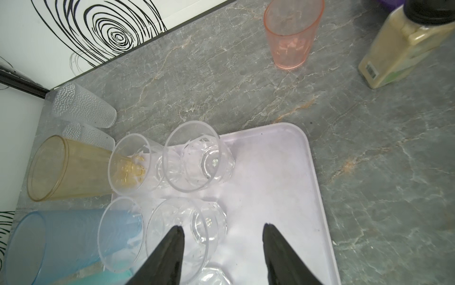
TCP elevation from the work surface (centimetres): 16.1
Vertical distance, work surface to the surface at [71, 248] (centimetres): 11.7
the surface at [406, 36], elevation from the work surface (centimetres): 8.0
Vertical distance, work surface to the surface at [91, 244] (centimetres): 9.2
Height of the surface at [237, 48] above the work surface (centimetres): 0.0
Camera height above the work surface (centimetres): 25.9
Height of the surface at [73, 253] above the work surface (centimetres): 11.4
